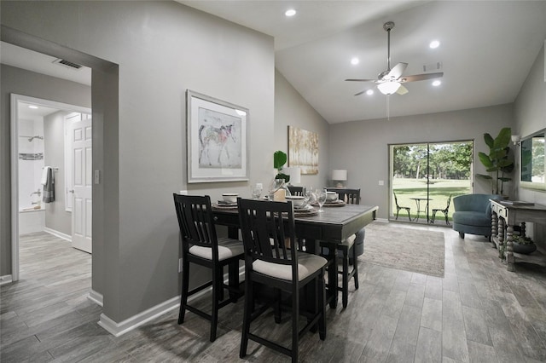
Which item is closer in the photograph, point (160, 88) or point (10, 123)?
point (160, 88)

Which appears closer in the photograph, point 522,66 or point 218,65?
point 218,65

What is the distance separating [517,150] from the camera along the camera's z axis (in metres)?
5.12

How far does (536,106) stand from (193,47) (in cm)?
527

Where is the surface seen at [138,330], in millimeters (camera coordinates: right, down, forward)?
(-1070, 1185, 2053)

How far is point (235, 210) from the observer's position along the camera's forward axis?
222 centimetres

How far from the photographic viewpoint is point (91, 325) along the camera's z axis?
212 centimetres

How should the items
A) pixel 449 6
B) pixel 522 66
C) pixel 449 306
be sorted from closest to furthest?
pixel 449 306
pixel 449 6
pixel 522 66

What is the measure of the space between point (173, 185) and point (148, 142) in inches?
17.7

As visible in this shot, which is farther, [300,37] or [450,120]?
[450,120]

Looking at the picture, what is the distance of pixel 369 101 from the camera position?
623 cm

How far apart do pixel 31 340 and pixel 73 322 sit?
28 centimetres

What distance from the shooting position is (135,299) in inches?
83.5

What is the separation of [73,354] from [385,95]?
6518 mm

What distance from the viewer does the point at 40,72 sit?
3322 millimetres

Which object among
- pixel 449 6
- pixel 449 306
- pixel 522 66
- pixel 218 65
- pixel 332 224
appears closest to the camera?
pixel 332 224

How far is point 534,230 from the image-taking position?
174 inches

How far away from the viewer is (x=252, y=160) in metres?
3.38

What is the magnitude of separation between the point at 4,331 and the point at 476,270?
490cm

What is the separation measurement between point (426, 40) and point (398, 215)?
4419mm

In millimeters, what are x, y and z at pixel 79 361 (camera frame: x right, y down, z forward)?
(-1274, 1190, 1700)

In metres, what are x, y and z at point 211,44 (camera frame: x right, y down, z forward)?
(-0.67, -1.49, 2.81)

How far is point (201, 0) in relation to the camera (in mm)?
2541
